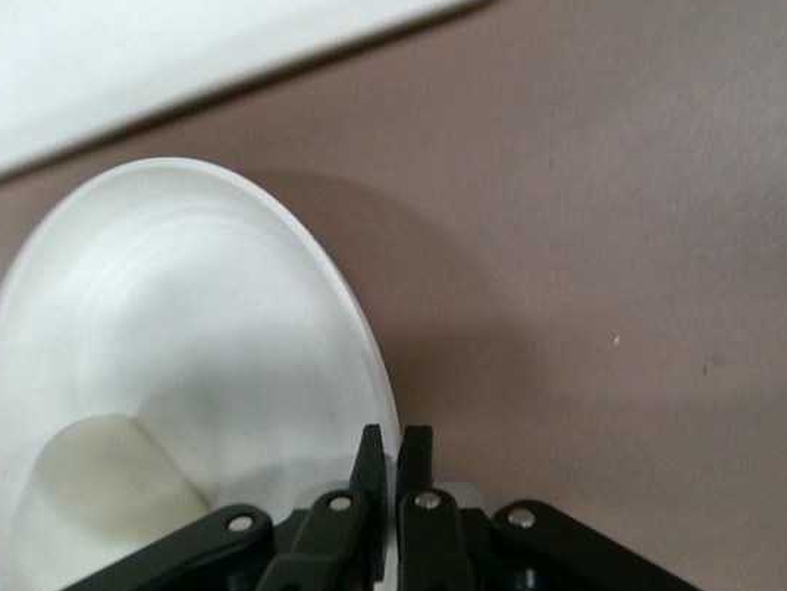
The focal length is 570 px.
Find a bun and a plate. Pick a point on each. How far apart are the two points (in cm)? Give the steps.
Bun: at (110, 497), depth: about 17.7 cm
Plate: at (182, 321), depth: about 18.7 cm
Difference across the image: about 5.8 cm
Depth difference = 18.7 - 17.7 = 1.0 cm
Straight-line distance = sqrt(difference across the image^2 + depth difference^2) = sqrt(5.8^2 + 1.0^2) = 5.9 cm
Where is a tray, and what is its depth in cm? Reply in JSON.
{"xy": [138, 27], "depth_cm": 22.0}
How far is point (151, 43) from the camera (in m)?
0.218
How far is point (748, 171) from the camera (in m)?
0.180
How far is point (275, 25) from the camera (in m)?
0.206
